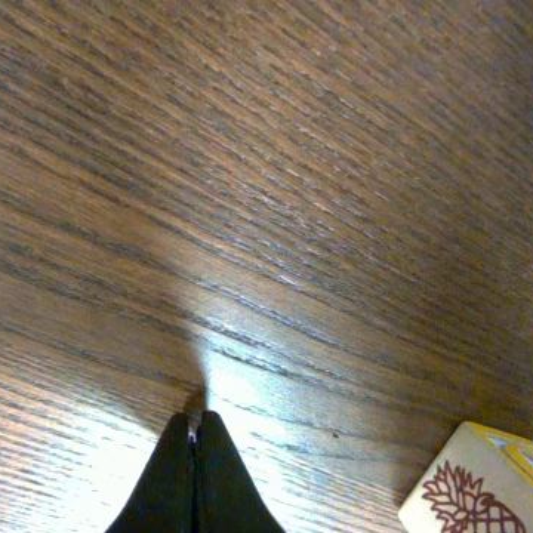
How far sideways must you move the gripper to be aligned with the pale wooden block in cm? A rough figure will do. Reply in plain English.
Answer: 7 cm to the right to line up with the pale wooden block.
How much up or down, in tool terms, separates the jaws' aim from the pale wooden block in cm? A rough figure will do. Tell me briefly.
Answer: 2 cm down in the tool frame.
